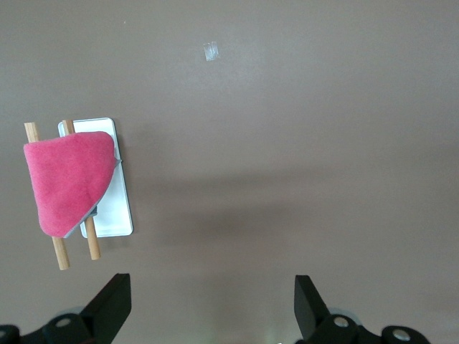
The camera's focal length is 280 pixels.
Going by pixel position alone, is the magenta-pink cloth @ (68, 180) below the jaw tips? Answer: No
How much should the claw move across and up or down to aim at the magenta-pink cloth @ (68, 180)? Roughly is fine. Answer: Left by 10 inches, up by 1 inch
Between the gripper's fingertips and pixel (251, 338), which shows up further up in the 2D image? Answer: The gripper's fingertips
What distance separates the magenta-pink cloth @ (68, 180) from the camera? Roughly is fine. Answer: 17 inches
